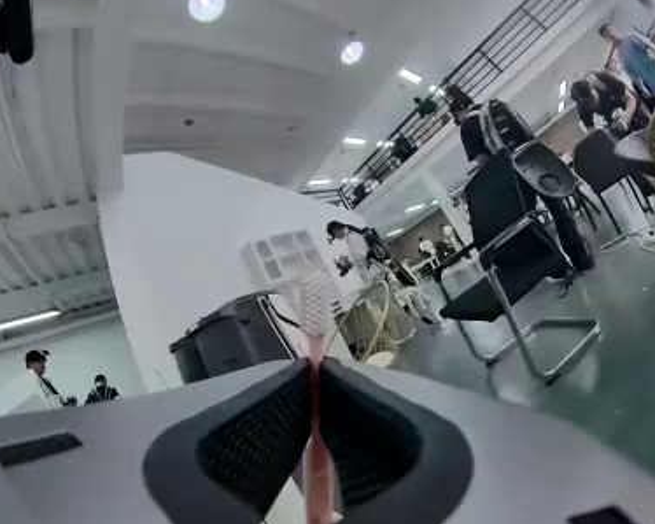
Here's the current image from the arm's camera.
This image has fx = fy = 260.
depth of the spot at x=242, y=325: 162.3 cm
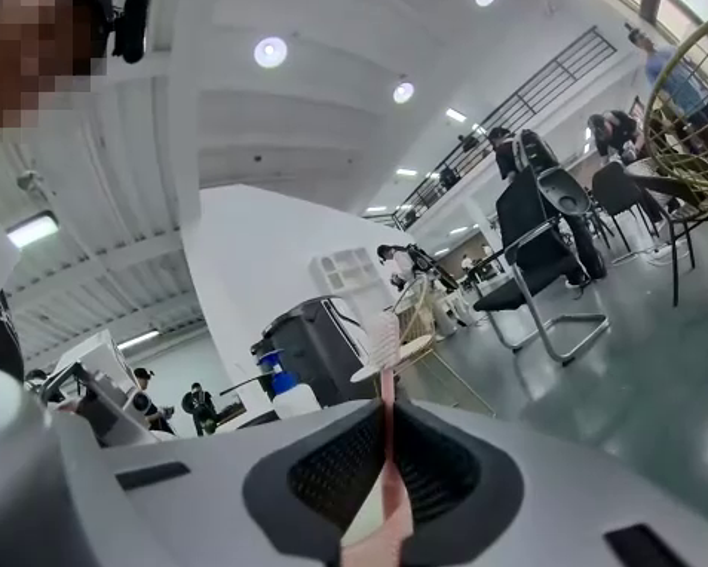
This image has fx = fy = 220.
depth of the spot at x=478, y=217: 490.6 cm
